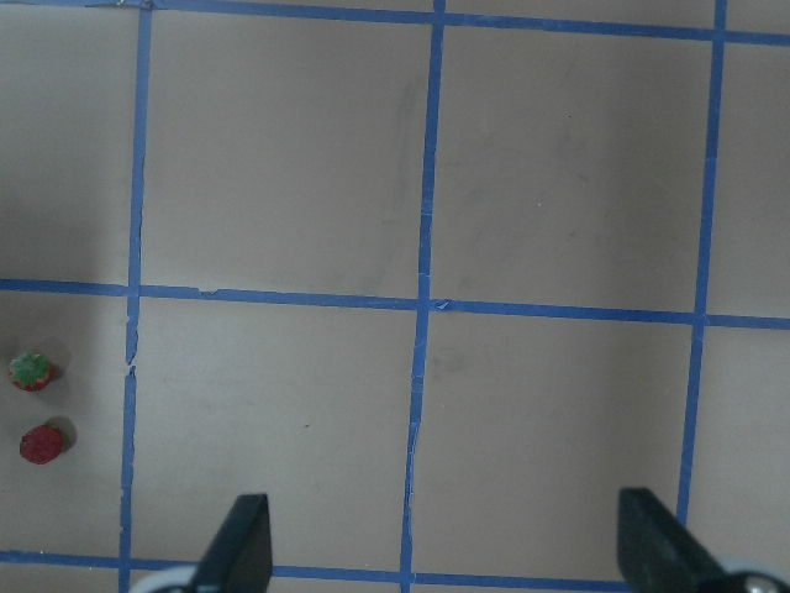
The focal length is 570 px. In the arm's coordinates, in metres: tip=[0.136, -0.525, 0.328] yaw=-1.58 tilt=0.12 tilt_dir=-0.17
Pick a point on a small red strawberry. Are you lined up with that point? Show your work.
Small red strawberry: at (31, 371)
Spot straight below the gripper: (408, 370)
Error right in the picture ~ -0.304 m
Error up in the picture ~ 0.010 m
Picture right, in the arm's axes = (cos(yaw), sin(yaw)) = (cos(-1.58), sin(-1.58)) = (-0.009, -1.000)
Picture up, in the arm's axes = (-sin(yaw), cos(yaw)) = (1.000, -0.009)
Move = error right * picture right + error up * picture up = -0.304 * (-0.009, -1.000) + 0.010 * (1.000, -0.009) = (0.013, 0.304) m
Target = tip + move = (0.136, -0.525) + (0.013, 0.304) = (0.149, -0.221) m
Length of the move = sqrt(0.013**2 + 0.304**2) = 0.304 m
Lined up (within 0.02 m)? 0.304 >= 0.02, so no
